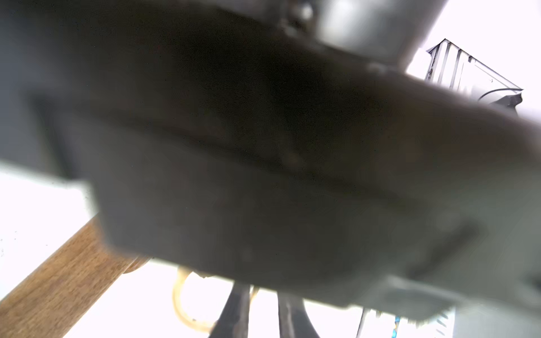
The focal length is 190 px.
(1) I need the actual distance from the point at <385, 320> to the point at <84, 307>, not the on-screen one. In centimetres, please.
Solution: 35.0cm
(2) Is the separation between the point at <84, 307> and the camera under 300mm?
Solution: Yes
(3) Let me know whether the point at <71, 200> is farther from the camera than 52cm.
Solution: No
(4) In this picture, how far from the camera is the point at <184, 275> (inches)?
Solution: 9.2in
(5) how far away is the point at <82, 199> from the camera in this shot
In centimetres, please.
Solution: 23.4cm
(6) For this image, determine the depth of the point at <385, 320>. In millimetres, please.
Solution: 269mm
